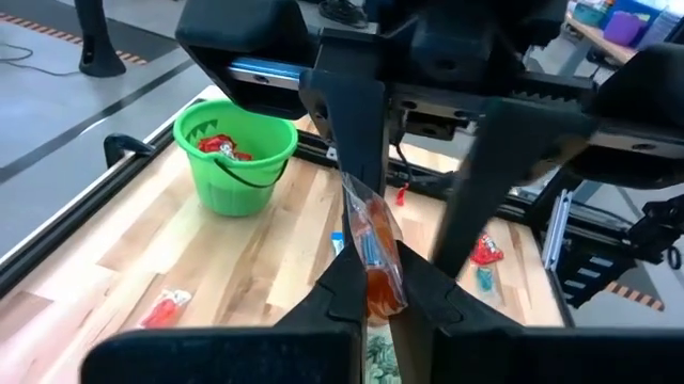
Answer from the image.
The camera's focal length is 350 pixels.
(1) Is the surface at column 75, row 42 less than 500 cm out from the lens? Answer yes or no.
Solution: Yes.
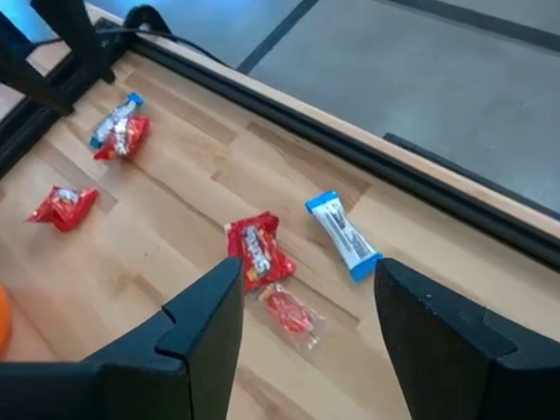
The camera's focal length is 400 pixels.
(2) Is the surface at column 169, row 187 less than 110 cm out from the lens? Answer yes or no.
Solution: Yes.
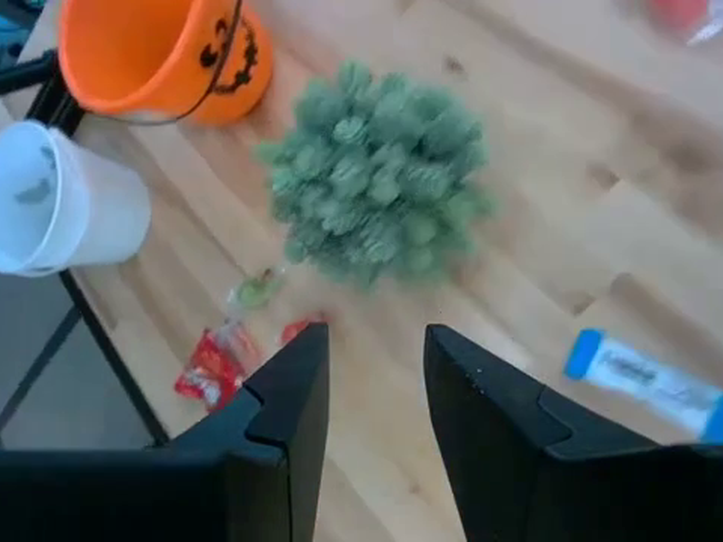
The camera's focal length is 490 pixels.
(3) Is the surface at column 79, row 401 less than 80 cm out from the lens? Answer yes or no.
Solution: No.
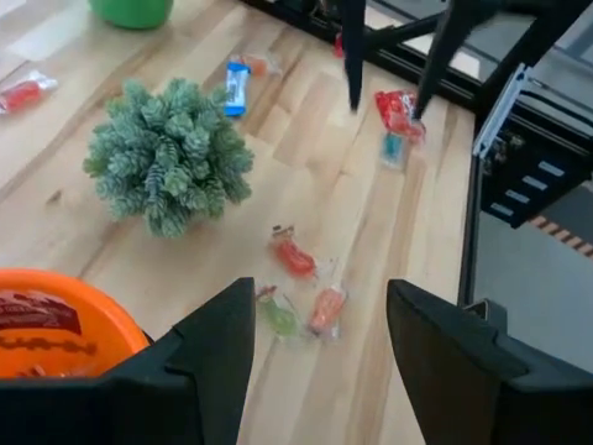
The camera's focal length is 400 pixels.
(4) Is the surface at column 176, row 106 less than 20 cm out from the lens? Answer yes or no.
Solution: No.
